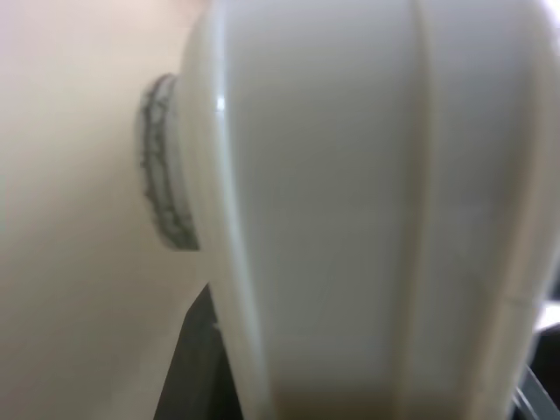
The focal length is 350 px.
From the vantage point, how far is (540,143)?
0.162ft

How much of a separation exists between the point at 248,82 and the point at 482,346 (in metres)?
0.055

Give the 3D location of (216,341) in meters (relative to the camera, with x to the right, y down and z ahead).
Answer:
(-0.011, 0.023, 0.060)

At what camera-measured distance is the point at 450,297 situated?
0.172ft

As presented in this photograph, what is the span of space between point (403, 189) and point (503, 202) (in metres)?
0.015

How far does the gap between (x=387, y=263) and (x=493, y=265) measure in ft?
0.050

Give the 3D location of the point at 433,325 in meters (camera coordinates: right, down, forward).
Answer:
(0.024, 0.018, 0.053)

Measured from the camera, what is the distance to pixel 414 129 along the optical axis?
0.050m

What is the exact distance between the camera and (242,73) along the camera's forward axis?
0.169 feet

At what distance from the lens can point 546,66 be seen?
49 mm

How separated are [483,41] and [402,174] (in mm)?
24

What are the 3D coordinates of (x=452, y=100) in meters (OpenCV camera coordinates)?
(0.026, -0.017, 0.051)

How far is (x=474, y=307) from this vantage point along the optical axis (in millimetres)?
53

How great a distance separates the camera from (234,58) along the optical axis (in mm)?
51

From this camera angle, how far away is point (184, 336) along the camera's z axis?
63mm

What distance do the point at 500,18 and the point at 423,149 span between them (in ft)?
0.074

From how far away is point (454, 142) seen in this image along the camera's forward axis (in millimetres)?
50

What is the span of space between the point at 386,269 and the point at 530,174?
25mm
